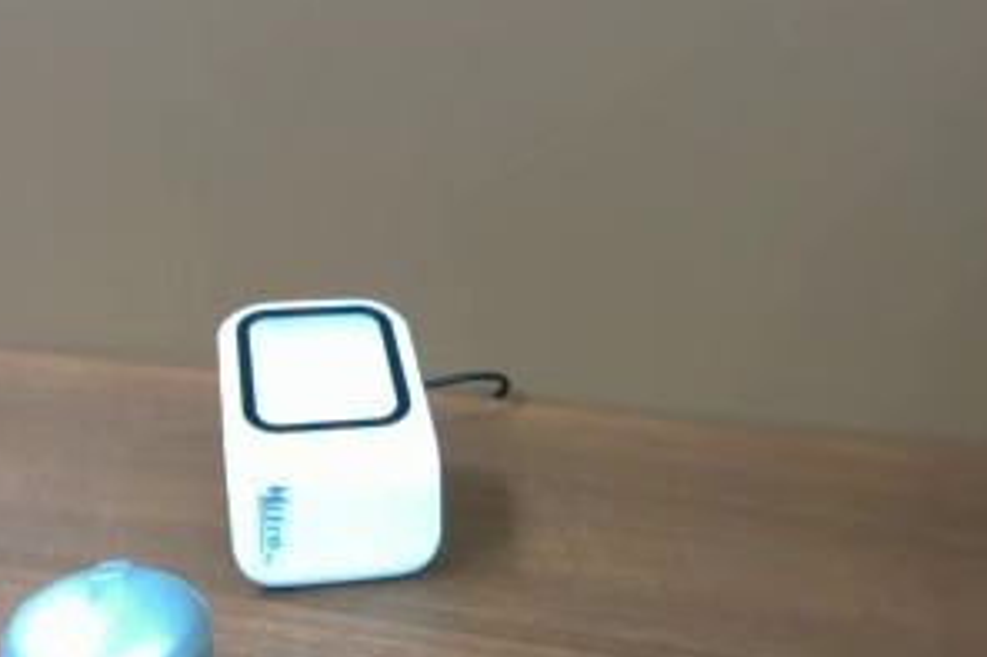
Question: If the white barcode scanner were pushed sideways toward the image's middle, would it go right or left?
Answer: Right.

Question: Is more or less of the white barcode scanner found on the photo's right half than on its left half?
Answer: Less.

